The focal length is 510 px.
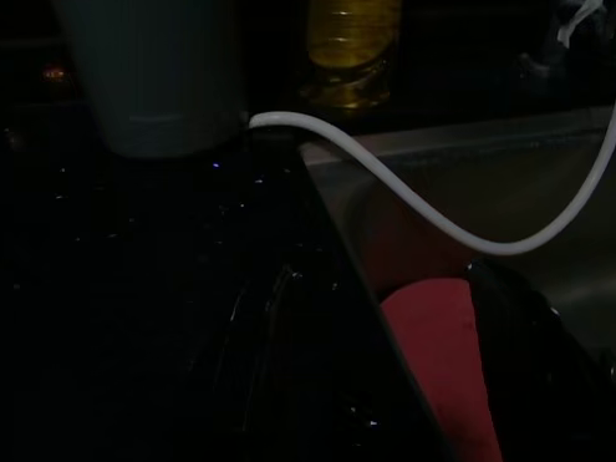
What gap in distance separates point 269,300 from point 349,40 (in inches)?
13.74

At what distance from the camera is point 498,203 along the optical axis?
44.0 cm

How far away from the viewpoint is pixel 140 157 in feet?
1.114

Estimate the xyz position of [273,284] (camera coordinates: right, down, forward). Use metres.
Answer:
(-0.006, 0.010, 0.094)

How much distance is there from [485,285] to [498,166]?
359mm

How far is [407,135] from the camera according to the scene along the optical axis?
0.401 meters

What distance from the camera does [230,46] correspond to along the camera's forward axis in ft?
1.083

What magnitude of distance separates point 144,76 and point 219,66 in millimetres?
48

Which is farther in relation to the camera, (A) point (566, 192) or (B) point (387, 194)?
(A) point (566, 192)

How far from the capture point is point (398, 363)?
0.204 metres

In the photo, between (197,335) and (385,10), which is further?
(385,10)

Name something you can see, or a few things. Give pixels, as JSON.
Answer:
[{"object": "pink bowl", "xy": [438, 349]}]

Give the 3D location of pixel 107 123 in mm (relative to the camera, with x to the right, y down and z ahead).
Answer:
(-130, -70, 332)

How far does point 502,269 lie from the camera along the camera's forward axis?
0.315 feet

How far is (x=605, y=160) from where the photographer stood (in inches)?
16.77

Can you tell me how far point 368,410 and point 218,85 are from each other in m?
0.233

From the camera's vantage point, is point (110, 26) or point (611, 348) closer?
point (110, 26)

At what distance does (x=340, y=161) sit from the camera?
1.279 ft
